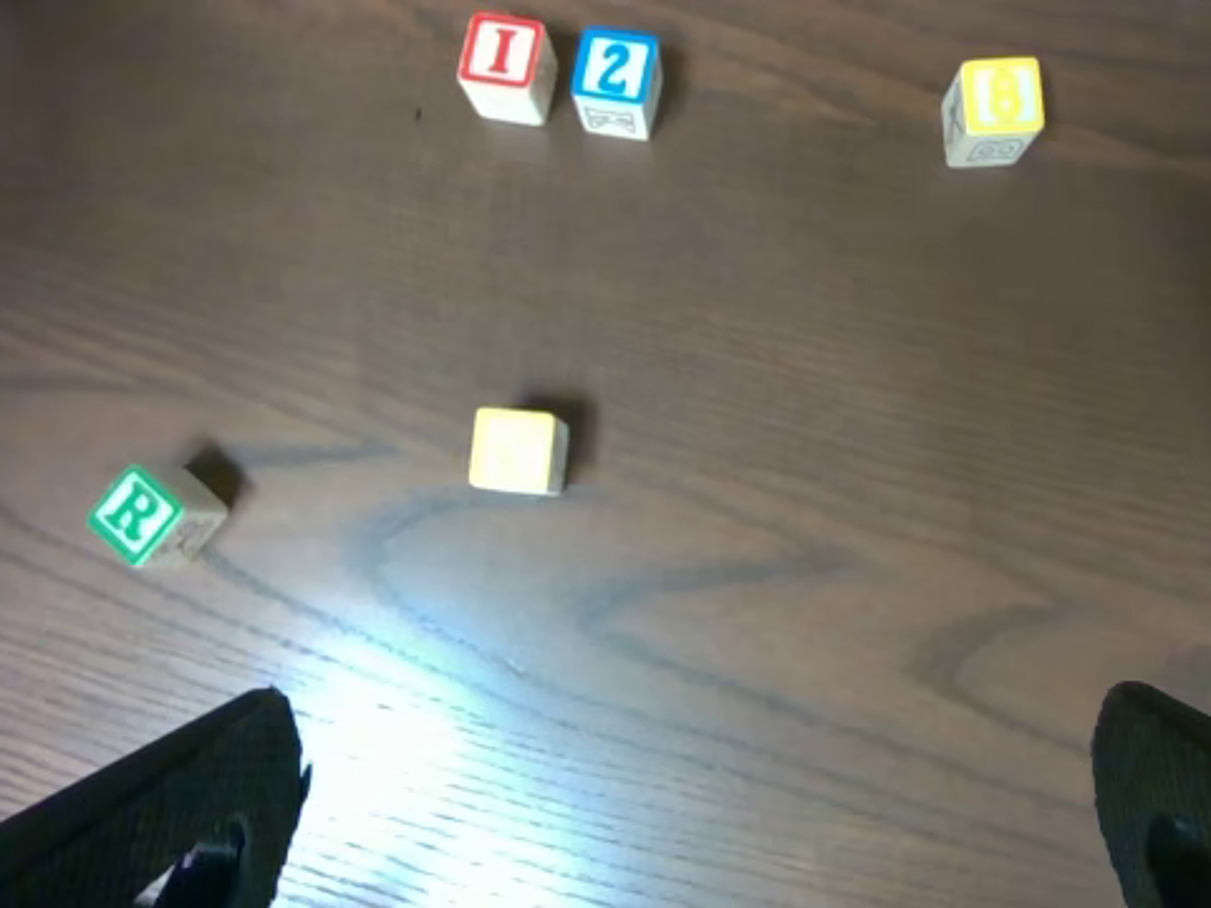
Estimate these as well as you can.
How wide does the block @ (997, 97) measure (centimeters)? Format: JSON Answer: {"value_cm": 3.8}
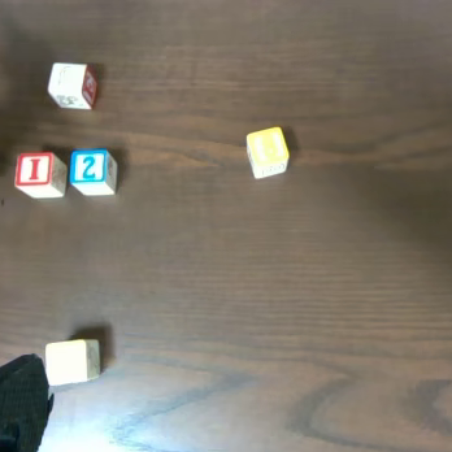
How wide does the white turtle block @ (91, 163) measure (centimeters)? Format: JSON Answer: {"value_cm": 3.8}
